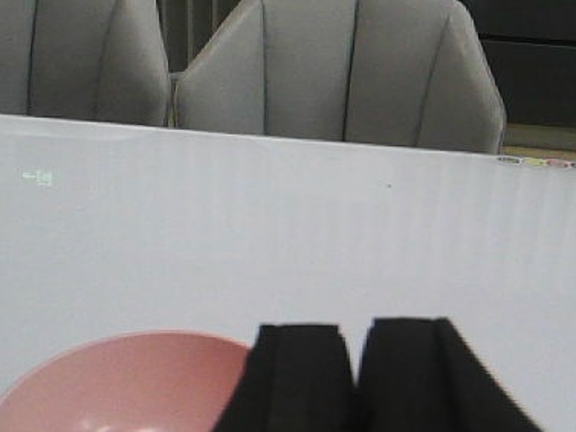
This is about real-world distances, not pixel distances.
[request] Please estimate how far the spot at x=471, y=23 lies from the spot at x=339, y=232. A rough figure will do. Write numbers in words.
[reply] fifty-nine centimetres
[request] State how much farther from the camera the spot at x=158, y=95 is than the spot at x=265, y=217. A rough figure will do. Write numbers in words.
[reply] forty centimetres
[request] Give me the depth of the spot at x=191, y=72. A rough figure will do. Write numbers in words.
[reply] one hundred nine centimetres
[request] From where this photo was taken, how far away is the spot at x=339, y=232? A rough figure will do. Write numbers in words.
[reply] sixty-six centimetres
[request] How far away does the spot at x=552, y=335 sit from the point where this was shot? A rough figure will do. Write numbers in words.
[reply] fifty-two centimetres
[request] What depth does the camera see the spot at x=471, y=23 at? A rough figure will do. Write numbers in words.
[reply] one hundred eleven centimetres
